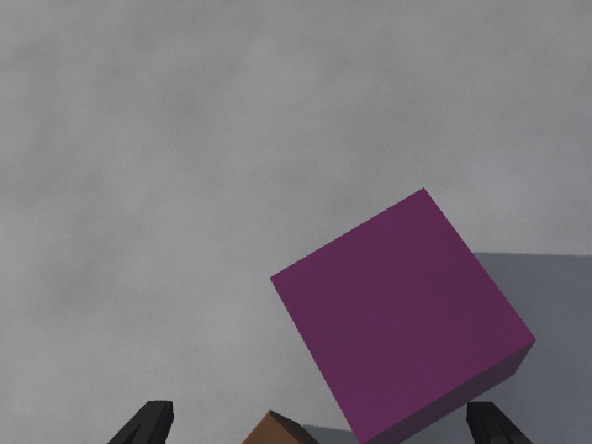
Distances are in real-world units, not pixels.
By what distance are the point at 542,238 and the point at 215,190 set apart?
113 mm

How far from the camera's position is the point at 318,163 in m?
0.218

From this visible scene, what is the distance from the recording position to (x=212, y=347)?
0.651 feet

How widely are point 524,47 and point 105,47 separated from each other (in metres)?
0.171

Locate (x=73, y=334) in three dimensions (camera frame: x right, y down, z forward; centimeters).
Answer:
(-7.7, 3.9, 21.1)

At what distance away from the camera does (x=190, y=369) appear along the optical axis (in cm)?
19.7

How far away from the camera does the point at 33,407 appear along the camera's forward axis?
0.667ft

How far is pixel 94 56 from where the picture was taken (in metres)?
0.262

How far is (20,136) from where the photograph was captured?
0.253 m

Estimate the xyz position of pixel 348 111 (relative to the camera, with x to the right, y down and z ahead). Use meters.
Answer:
(0.019, -0.041, 0.224)

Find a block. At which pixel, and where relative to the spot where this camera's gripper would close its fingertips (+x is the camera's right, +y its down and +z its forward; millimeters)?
(402, 321), offset (19, -25, -14)

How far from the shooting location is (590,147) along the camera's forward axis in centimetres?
19.8

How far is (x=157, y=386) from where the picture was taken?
197 mm

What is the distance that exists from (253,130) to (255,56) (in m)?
0.035

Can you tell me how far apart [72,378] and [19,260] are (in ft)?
0.172
